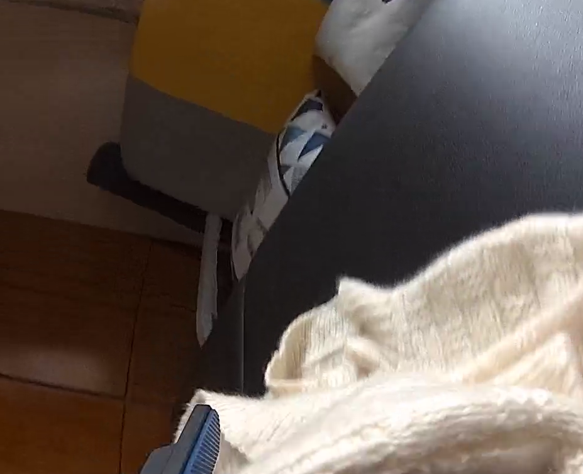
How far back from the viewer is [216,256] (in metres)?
1.169

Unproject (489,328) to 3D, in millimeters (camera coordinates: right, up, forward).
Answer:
(77, -32, 132)

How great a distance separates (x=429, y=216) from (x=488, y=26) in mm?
129

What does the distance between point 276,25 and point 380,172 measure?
67.0cm

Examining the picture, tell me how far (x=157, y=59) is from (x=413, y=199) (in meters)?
0.896

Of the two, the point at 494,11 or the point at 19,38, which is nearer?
the point at 494,11

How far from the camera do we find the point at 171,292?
1626 mm

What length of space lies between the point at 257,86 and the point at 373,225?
2.444 ft

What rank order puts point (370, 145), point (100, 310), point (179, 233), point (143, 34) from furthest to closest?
point (179, 233), point (100, 310), point (143, 34), point (370, 145)

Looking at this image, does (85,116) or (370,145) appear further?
(85,116)

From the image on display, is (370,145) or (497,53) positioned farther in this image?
(370,145)

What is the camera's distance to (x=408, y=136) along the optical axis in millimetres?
250

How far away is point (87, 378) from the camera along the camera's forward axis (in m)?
1.226

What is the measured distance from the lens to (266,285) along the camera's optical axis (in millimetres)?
464

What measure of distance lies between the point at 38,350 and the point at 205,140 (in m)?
0.989

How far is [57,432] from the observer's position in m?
1.045

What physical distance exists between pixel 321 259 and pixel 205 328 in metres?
0.762

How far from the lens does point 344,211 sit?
0.316m

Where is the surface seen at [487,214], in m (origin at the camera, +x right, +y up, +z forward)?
(0.093, 0.014, 0.169)

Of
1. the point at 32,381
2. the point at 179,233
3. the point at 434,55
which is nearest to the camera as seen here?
the point at 434,55

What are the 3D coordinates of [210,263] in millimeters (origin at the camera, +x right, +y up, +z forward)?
(-243, -77, 1152)

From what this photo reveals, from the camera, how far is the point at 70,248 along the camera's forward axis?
151.3cm

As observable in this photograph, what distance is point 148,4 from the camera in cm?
80.0
